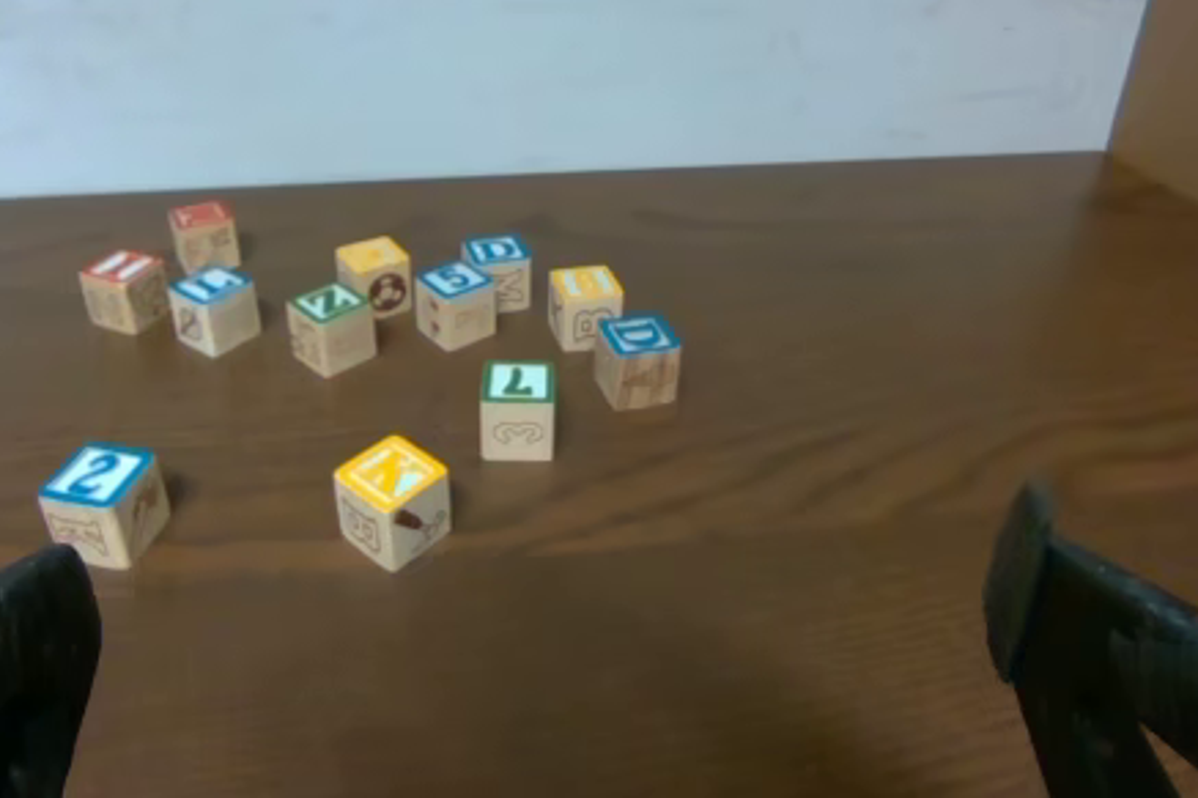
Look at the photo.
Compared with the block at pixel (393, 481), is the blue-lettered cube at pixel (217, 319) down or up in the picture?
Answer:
up
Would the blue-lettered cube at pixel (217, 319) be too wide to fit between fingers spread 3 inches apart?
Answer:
no
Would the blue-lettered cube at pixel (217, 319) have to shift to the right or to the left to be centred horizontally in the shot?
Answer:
right
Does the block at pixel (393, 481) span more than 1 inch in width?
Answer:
yes
